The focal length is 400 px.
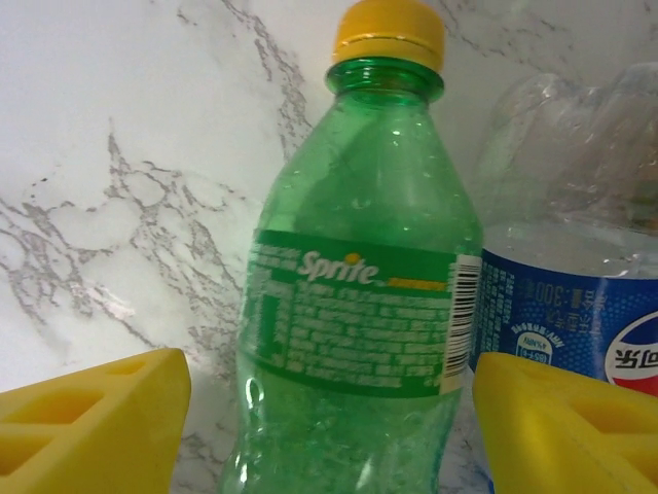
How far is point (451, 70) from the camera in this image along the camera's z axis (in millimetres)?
136

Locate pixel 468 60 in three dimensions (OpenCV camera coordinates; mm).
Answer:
(48, -63, 136)

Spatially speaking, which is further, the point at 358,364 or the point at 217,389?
the point at 217,389

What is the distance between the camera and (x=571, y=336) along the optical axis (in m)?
0.097

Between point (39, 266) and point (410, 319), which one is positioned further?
point (39, 266)

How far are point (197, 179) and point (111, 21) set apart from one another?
0.051 meters

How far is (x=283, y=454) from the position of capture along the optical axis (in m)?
0.089

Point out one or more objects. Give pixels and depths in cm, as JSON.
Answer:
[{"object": "green Sprite bottle", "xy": [359, 309], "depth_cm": 8.6}, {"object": "blue-labelled bottle", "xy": [576, 309], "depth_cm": 9.6}]

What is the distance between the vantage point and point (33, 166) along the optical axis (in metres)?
0.117

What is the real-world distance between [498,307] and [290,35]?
0.102 metres

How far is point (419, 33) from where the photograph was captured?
102mm

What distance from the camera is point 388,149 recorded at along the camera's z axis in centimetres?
9.8

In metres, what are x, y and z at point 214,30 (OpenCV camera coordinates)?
(-0.034, -0.065, 0.121)

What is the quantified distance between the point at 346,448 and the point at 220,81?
4.23 inches

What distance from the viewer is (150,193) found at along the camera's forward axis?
124 millimetres

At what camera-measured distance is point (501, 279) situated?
0.351ft
